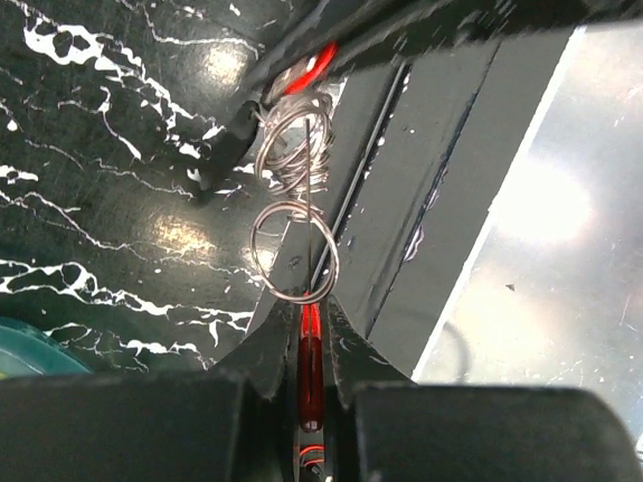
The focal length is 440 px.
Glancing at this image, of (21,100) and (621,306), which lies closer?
(21,100)

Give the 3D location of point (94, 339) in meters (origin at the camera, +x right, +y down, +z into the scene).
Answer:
(-0.173, 0.075, 0.330)

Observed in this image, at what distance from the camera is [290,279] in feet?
1.194

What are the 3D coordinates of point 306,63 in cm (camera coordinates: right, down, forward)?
(-0.5, -5.5, 13.5)

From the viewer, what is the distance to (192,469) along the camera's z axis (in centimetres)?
3.7

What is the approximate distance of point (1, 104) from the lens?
274 millimetres

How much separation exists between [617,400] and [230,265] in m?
0.470

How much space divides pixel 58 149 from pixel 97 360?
161 millimetres

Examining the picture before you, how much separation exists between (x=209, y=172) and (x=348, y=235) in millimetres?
120

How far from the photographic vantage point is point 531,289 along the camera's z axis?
0.418 meters

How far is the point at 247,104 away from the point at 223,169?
50 mm

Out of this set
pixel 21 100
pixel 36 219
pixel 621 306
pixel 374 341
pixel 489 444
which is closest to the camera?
pixel 489 444

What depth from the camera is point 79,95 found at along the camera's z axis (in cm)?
28.3

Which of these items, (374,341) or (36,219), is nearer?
(36,219)

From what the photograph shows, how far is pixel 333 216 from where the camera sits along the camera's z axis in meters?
0.357

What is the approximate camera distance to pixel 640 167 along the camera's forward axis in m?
0.410

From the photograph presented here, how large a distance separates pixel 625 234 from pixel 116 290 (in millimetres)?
468

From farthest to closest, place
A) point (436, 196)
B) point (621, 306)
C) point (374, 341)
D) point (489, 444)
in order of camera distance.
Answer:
point (621, 306) > point (374, 341) > point (436, 196) > point (489, 444)

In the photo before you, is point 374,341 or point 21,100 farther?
point 374,341

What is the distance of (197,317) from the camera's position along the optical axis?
0.346 metres

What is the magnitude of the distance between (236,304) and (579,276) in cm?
33.4

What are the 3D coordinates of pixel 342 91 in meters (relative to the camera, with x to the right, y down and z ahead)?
(0.016, -0.113, 0.329)

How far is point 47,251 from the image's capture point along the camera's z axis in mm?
304
